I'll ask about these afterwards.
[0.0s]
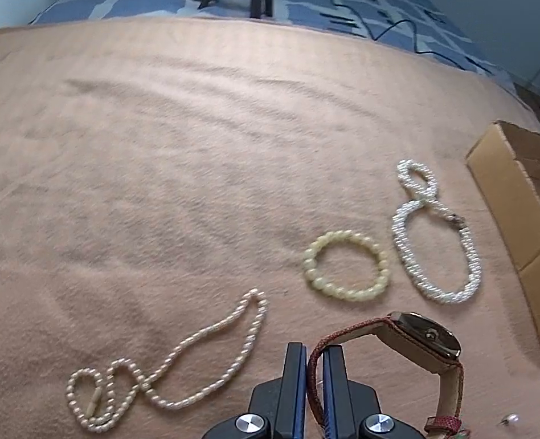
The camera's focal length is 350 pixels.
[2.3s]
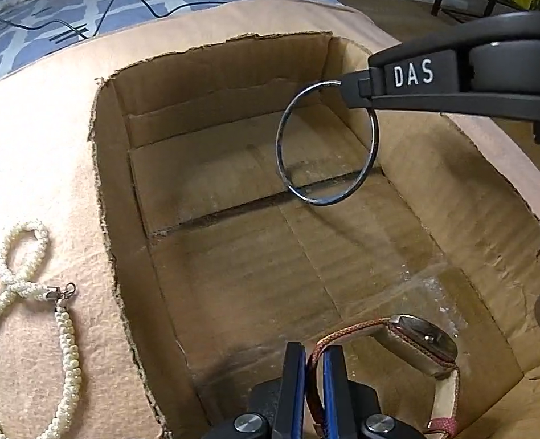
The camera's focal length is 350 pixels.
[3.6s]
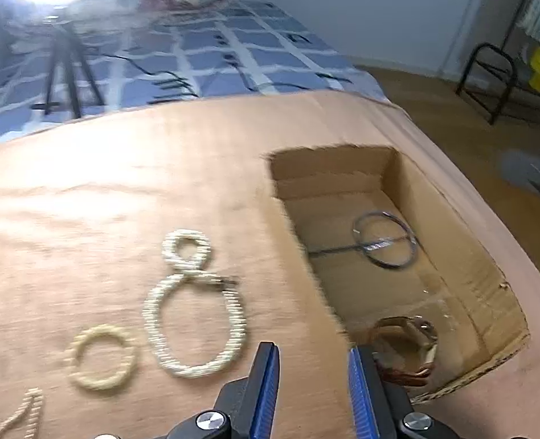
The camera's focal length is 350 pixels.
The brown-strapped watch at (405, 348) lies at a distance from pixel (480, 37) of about 2259 mm.
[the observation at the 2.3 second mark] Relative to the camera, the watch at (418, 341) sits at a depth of 113 mm.
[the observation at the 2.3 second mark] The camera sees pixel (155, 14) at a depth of 430 mm.
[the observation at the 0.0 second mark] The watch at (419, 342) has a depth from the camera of 112 mm.
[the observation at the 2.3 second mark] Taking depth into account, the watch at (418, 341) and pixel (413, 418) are 50 mm apart.
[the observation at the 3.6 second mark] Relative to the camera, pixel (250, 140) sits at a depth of 472 mm.
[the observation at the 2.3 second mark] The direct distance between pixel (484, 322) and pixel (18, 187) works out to 325 mm.
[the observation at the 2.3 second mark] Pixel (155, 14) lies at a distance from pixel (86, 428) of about 501 mm.
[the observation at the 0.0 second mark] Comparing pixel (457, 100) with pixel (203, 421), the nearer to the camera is pixel (203, 421).
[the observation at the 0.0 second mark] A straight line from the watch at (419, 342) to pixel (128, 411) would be 153 mm long.
